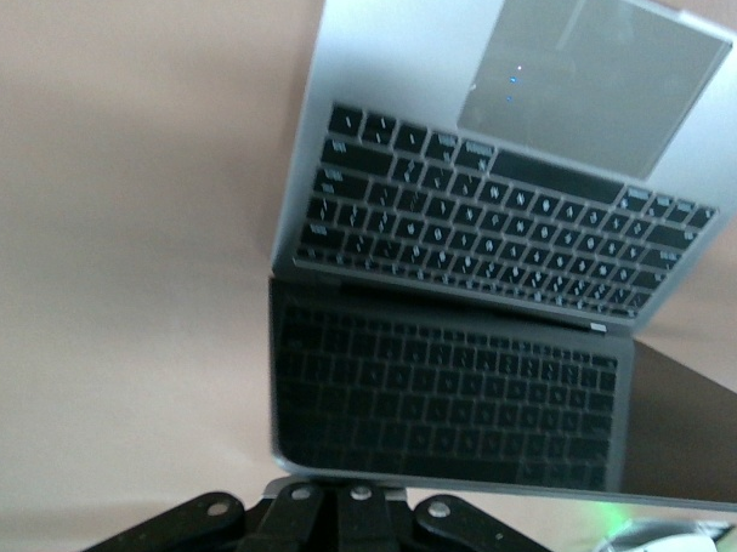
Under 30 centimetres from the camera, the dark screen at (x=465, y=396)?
yes
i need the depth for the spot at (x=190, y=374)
approx. 36.0 centimetres
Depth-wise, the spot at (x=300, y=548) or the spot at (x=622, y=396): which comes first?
the spot at (x=300, y=548)
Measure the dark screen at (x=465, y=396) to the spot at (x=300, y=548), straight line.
approx. 17.3 centimetres
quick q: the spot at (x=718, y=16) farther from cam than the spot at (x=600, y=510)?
no
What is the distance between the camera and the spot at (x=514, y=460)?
approx. 21.6 centimetres
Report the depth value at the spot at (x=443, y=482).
approx. 19.4 centimetres
